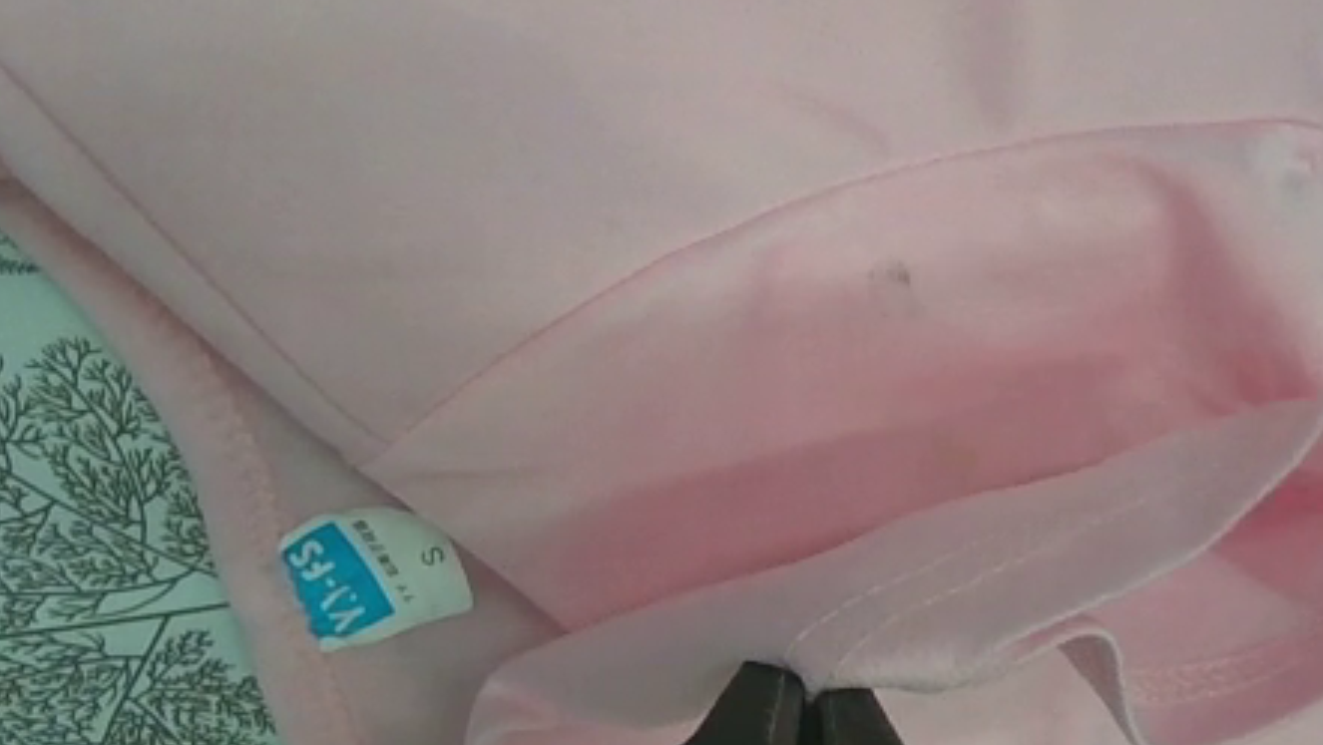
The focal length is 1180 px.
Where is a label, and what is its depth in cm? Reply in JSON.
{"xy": [375, 572], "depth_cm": 20.6}
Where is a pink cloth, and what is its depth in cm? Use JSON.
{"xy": [1007, 264], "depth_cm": 21.6}
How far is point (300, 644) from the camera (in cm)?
20.6
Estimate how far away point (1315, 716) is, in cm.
26.5
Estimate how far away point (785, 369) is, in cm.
20.7
